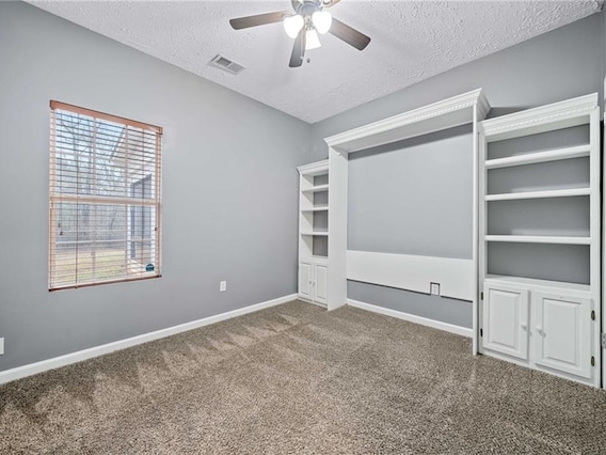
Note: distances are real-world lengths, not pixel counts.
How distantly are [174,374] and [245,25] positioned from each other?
2.60 meters

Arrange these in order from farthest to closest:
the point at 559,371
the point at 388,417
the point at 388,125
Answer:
the point at 388,125 → the point at 559,371 → the point at 388,417

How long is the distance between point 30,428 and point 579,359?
3503 millimetres

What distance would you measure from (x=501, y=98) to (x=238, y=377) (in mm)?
3353

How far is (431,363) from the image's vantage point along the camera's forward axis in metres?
2.17

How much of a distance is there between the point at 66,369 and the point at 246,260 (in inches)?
73.9

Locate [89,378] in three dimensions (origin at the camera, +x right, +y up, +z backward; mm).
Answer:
(-1574, -1114, -2051)

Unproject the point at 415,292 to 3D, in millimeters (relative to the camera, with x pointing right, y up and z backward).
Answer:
(1303, -744, -3065)

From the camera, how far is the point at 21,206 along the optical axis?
2.08 meters

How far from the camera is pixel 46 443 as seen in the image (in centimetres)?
145

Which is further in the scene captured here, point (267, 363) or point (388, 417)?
point (267, 363)

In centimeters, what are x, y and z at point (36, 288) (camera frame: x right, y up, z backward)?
(-203, -47, -214)

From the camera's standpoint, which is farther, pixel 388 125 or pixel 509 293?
pixel 388 125

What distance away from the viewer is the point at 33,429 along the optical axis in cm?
155

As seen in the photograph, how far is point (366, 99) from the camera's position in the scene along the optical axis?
11.6ft

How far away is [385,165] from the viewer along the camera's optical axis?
3373 millimetres

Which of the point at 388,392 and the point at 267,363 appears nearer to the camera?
the point at 388,392

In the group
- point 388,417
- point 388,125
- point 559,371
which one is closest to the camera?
point 388,417

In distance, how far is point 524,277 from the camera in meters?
2.31

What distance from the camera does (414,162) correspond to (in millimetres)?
3096

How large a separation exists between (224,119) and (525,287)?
345 cm

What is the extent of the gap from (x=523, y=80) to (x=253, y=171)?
297cm

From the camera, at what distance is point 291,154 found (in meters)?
4.07
